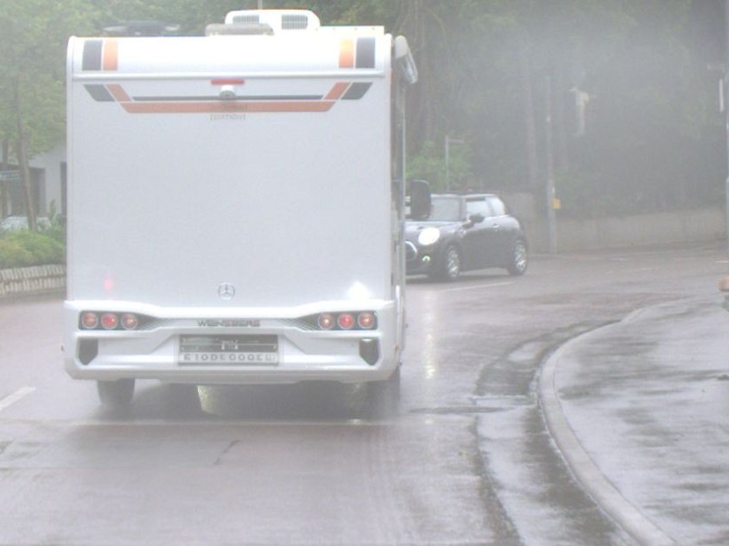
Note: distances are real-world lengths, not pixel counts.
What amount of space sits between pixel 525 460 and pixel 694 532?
12.5ft

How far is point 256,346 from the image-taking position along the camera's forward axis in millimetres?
19877

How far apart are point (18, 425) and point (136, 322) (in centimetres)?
104

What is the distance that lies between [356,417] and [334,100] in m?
2.08

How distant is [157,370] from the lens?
19.8 meters

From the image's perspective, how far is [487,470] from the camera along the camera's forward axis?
1649cm

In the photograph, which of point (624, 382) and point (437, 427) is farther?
point (624, 382)

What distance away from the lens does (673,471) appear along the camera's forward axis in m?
16.2

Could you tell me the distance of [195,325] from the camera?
1984 cm

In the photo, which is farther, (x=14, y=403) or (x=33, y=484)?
(x=14, y=403)

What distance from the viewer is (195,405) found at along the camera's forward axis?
19.9 meters

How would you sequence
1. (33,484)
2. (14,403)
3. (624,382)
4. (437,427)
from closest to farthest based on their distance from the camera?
(33,484)
(437,427)
(14,403)
(624,382)

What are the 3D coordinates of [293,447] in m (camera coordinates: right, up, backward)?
(-0.46, -1.14, -19.85)

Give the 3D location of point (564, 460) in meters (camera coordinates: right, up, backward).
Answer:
(1.14, -1.06, -17.28)

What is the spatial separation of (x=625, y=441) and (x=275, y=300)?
2.97 meters

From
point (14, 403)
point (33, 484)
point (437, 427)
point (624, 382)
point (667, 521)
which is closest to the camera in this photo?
point (667, 521)

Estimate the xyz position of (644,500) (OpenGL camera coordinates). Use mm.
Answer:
(1365, -1109, -14862)

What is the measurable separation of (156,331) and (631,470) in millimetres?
4661

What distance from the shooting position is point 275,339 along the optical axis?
19847 millimetres

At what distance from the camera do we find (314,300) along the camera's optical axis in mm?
19888

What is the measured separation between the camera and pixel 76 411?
66.1 ft

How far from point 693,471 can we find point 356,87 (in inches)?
184
